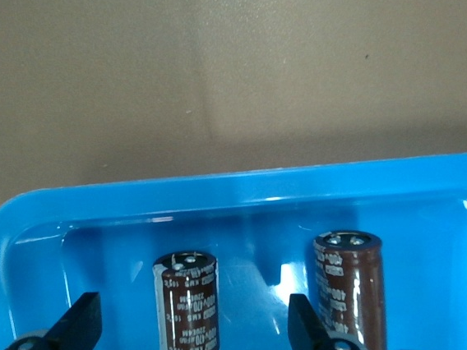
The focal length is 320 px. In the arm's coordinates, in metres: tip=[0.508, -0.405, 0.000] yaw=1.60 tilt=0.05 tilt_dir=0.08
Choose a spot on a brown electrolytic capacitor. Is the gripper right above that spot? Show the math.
Brown electrolytic capacitor: pixel (349, 275)
Where the gripper would land: (194, 311)
Offset right in the picture ≈ 0.070 m
Offset up in the picture ≈ 0.027 m
Picture right, in the arm's axes = (cos(yaw), sin(yaw)) = (cos(1.60), sin(1.60)) = (-0.029, 1.000)
Picture up, in the arm's axes = (-sin(yaw), cos(yaw)) = (-1.000, -0.029)
Move = offset right · picture right + offset up · picture up = 0.070 · (-0.029, 1.000) + 0.027 · (-1.000, -0.029) = (-0.029, 0.069) m
Target = tip + move = (0.508, -0.405) + (-0.029, 0.069) = (0.479, -0.336) m
Distance to move = √((-0.029)² + 0.069²) = 0.075 m
Lined up (within 0.02 m)? 0.075 ≥ 0.02, so no
